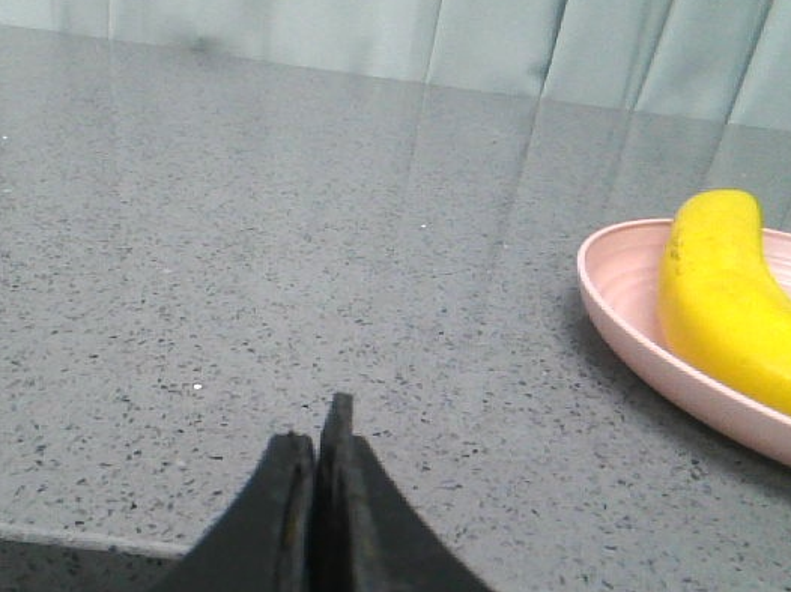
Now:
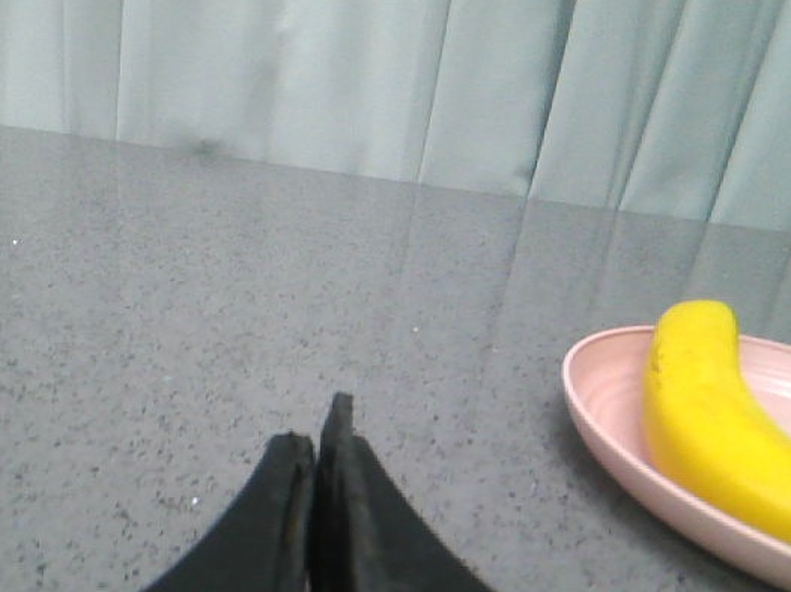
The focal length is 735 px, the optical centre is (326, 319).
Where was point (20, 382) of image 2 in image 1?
[14, 273]
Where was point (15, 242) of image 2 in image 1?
[5, 138]
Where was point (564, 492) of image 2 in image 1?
[576, 380]
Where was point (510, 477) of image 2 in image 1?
[521, 366]
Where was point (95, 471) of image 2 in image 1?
[94, 357]
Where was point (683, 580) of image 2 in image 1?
[698, 463]
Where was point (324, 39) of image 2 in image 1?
out of view
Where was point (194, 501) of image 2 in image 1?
[197, 386]
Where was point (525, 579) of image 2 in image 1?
[536, 461]
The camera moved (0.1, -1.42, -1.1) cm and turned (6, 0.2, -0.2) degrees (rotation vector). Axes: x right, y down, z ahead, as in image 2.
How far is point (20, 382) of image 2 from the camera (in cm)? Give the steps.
Same point in image 1: (14, 273)
Lens distortion: small
Without the rotation = (14, 273) rotated by (-6, -0.2, 0.2) degrees = (11, 349)
Disparity in y = 349 − 382 = -33 px
Pixels from centre = 349 − 319 = 30 px
Depth = (focal length × move down − pixels from centre × move ahead) ÷ disparity = (735 × (-1.42) − 30 × (-1.1)) ÷ (-33) = (-1043.7 − (-33)) ÷ (-33) = -1010.7 ÷ (-33) = 30.6 cm
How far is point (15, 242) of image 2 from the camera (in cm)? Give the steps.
Same point in image 1: (5, 138)
Lens distortion: small
Without the rotation = (5, 138) rotated by (-6, -0.2, 0.2) degrees = (9, 217)
Disparity in y = 217 − 242 = -25 px
Pixels from centre = 217 − 319 = -102 px
Depth = (focal length × move down − pixels from centre × move ahead) ÷ disparity = (735 × (-1.42) − (-102) × (-1.1)) ÷ (-25) = (-1043.7 − 112.2) ÷ (-25) = -1155.9 ÷ (-25) = 46.2 cm
